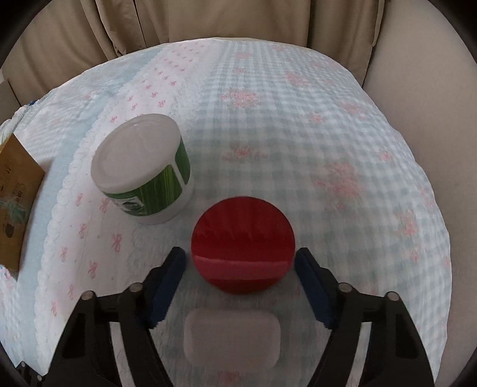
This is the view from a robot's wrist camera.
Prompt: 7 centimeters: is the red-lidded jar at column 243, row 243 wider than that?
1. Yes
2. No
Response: 2. No

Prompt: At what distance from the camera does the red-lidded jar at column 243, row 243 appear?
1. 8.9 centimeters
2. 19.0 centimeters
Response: 1. 8.9 centimeters

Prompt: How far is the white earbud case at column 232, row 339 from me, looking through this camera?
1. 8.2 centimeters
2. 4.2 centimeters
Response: 1. 8.2 centimeters

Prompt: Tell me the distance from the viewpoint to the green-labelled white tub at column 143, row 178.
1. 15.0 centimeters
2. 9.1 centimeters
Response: 2. 9.1 centimeters

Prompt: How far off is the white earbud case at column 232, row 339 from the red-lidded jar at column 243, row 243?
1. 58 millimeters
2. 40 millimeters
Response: 1. 58 millimeters

